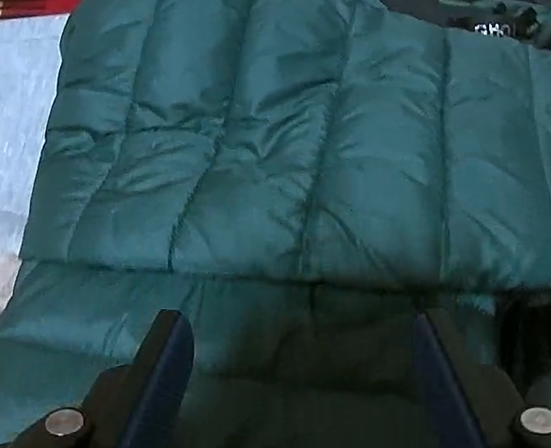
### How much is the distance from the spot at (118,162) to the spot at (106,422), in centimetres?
Around 16.4 centimetres.

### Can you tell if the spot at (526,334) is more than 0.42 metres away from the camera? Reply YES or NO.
NO

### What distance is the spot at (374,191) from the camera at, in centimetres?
Approximately 20.3 centimetres.

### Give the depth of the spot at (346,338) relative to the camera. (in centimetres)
18.9 centimetres from the camera.

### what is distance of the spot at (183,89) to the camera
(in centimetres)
Somewhere near 23.3 centimetres.

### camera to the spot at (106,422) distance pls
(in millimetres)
Maybe 83 millimetres.

